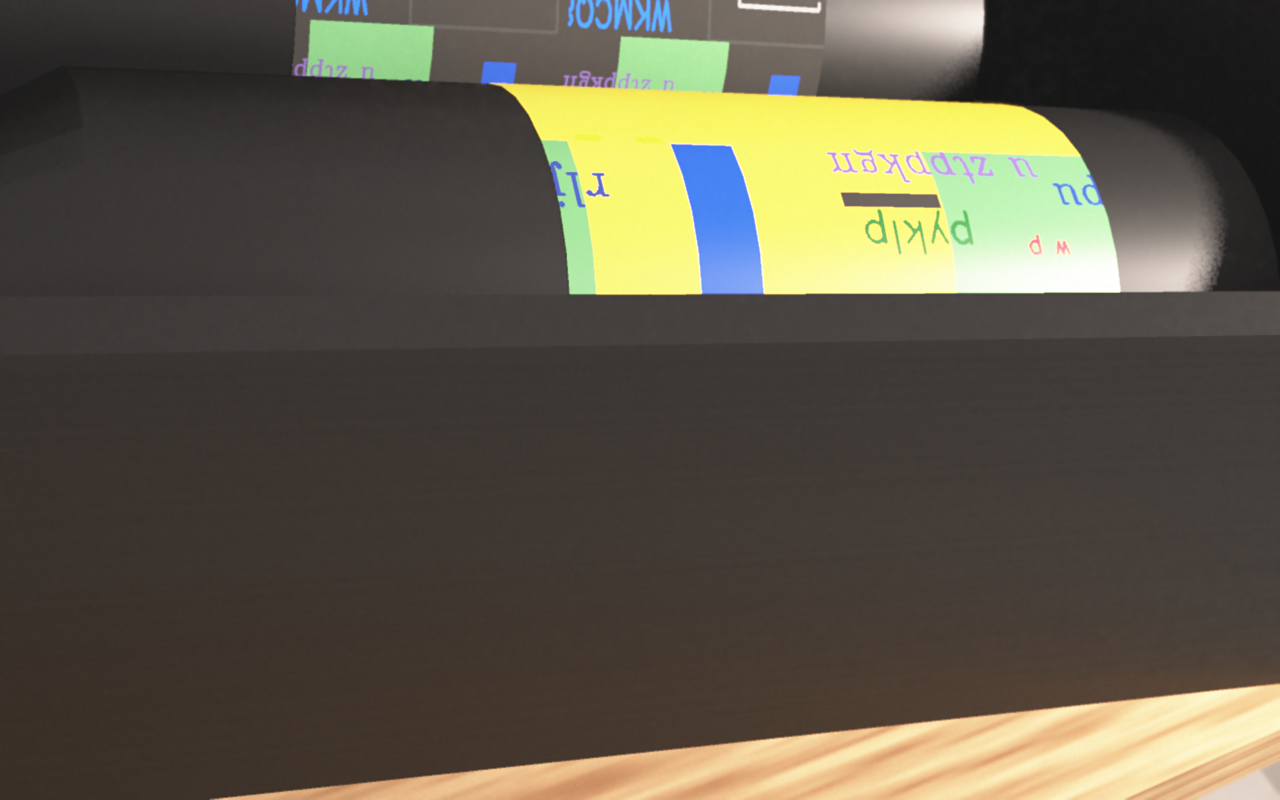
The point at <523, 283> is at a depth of 333 mm.
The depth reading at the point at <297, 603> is 306 mm.
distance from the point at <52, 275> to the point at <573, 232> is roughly 87 mm
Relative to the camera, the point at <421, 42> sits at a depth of 388 mm.
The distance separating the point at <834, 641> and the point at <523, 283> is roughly 91 mm.
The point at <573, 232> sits 339 mm from the camera.
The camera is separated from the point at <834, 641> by 367 mm.
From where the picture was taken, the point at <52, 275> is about 306 mm away.
